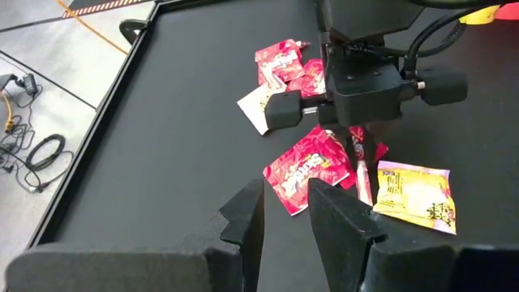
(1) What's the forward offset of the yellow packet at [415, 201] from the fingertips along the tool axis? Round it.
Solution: 13 cm
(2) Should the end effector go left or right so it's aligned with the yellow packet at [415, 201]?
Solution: Right
